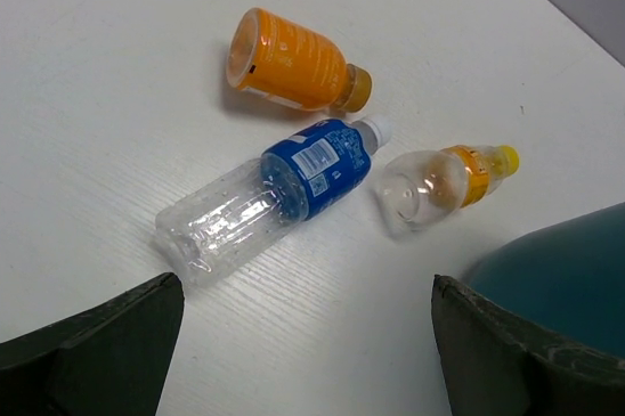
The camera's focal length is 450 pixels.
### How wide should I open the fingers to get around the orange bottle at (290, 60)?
5.9 centimetres

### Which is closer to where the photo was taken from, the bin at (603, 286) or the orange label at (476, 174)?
The bin

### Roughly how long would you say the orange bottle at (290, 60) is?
12.3 centimetres

